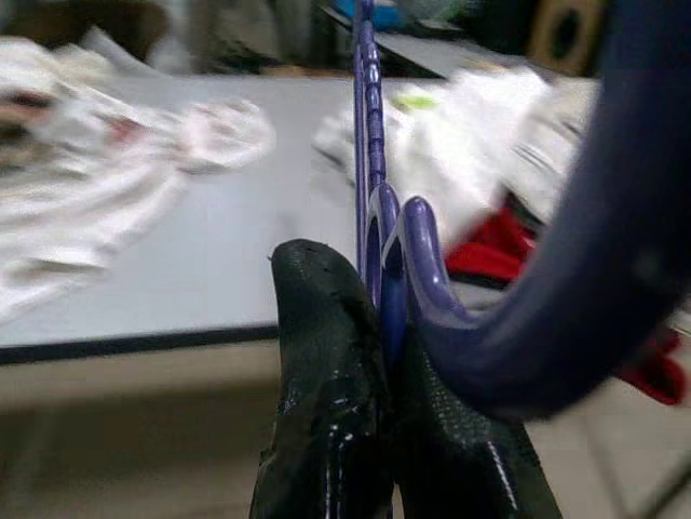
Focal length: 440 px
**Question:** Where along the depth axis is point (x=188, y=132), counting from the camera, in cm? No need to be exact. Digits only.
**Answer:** 50

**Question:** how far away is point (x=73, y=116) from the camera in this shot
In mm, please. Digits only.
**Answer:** 395

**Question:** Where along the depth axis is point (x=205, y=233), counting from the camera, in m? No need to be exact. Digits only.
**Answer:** 0.37

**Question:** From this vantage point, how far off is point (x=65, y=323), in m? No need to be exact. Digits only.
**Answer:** 0.27

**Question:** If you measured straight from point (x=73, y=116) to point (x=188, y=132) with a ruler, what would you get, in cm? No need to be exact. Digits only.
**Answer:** 12

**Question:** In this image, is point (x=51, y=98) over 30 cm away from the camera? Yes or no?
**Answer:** Yes

